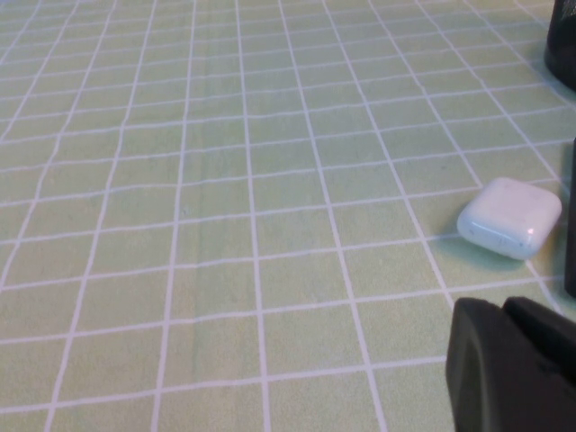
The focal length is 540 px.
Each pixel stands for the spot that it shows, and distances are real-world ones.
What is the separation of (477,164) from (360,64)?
168 mm

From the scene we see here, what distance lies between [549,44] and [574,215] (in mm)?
202

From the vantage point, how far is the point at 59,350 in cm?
27.2

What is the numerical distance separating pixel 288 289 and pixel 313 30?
0.340 metres

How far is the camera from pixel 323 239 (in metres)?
0.317

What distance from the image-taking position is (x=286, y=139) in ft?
1.309

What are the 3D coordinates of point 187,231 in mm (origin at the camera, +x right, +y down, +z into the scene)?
(-59, 5, 331)

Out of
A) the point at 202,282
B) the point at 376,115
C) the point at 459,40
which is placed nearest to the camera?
the point at 202,282

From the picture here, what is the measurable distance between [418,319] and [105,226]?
0.197m

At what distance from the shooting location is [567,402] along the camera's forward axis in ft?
0.236

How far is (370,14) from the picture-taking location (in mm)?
560

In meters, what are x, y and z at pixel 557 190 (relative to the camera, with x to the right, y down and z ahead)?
(0.166, -0.020, 0.334)

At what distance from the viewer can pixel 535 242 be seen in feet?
0.921

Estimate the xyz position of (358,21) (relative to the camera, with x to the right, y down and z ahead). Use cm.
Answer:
(7.5, -20.4, 55.0)

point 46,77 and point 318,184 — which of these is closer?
point 318,184

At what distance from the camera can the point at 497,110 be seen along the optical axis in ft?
1.335

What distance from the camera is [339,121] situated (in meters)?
0.413

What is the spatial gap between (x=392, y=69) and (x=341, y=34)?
8.8 centimetres

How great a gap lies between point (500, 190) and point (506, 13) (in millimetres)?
312

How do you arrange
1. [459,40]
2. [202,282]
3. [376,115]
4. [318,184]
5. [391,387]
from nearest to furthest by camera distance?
[391,387]
[202,282]
[318,184]
[376,115]
[459,40]

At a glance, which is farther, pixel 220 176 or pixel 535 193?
pixel 220 176

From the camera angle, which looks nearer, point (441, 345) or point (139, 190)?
point (441, 345)

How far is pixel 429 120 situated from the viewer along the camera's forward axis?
0.404 meters
